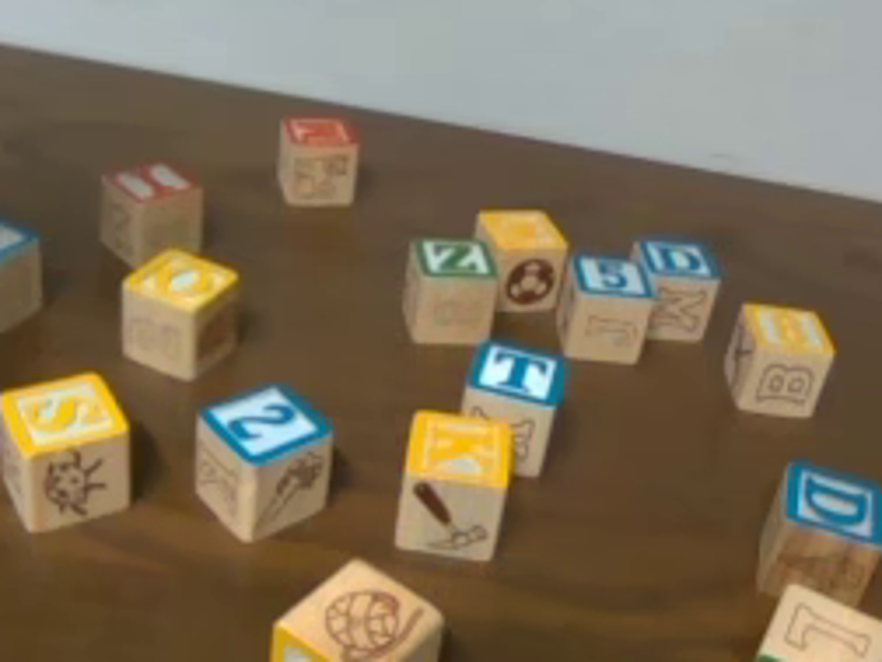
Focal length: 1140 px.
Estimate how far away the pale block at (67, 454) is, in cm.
32.6
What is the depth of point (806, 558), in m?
0.34
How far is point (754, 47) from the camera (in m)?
0.59
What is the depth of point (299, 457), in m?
0.33
